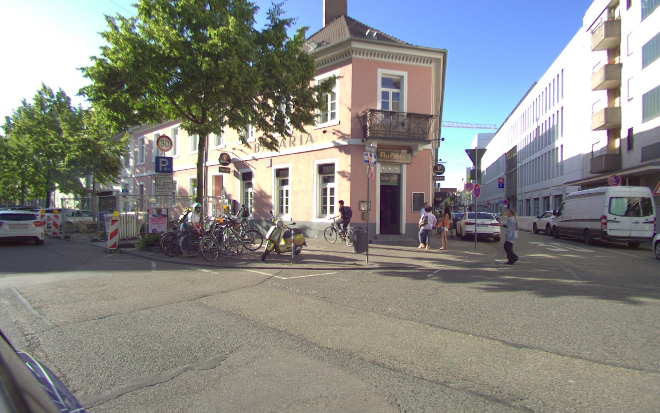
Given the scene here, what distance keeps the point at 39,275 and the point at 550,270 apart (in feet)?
39.7

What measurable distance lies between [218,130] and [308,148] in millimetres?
5502

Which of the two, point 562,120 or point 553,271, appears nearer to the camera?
point 553,271

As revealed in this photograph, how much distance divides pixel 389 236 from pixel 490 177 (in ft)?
223

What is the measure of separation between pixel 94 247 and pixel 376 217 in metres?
11.5

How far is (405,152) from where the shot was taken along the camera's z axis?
50.8 ft

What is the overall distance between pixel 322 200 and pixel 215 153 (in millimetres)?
9267

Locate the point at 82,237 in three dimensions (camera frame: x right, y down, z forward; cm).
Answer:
(-1237, 150, 1716)

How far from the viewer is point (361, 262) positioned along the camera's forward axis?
1016 centimetres

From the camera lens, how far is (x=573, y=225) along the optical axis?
18.0m

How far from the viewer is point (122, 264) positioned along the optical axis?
9345 millimetres

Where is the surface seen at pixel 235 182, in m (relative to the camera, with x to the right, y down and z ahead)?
(-5.51, -1.35, 20.31)

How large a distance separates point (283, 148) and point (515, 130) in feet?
153

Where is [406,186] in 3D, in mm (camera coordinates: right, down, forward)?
(3401, -865, 15558)

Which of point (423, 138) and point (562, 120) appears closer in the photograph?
point (423, 138)

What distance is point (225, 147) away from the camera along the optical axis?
69.2 ft

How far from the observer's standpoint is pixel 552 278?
8033mm

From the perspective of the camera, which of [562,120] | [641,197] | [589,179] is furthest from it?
[562,120]

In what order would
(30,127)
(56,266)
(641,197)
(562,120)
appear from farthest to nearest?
(562,120) → (30,127) → (641,197) → (56,266)

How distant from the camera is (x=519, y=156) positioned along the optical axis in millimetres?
48931

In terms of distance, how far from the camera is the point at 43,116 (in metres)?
31.1

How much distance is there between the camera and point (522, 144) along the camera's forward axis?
4745cm

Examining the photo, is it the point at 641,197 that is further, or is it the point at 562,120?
the point at 562,120
